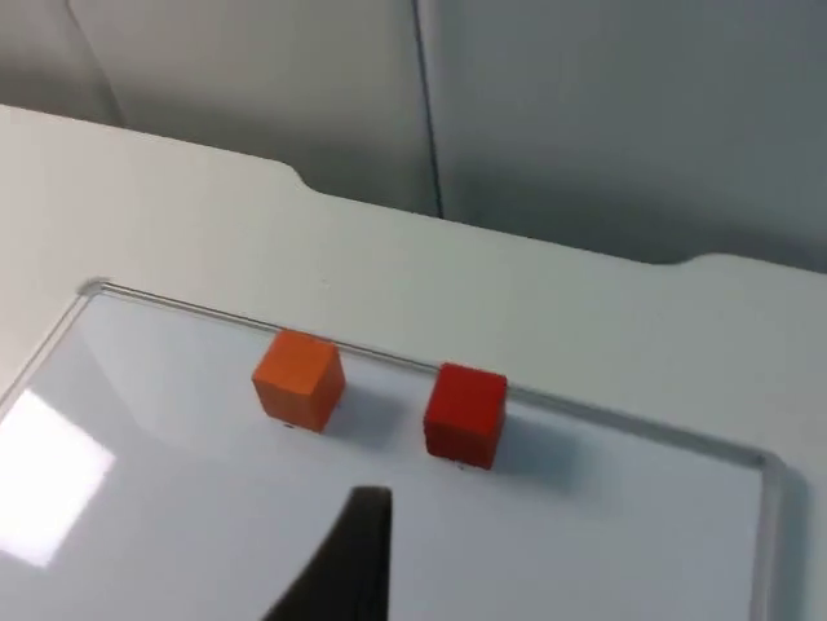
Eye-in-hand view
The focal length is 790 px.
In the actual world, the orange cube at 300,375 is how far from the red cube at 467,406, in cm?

Around 12.3 centimeters, point to point.

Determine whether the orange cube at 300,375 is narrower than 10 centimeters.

Yes.

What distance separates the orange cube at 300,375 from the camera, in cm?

Around 56.6 centimeters.

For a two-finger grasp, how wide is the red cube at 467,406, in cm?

Around 5.2 centimeters across.

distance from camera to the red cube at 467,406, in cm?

Roughly 53.7 centimeters.

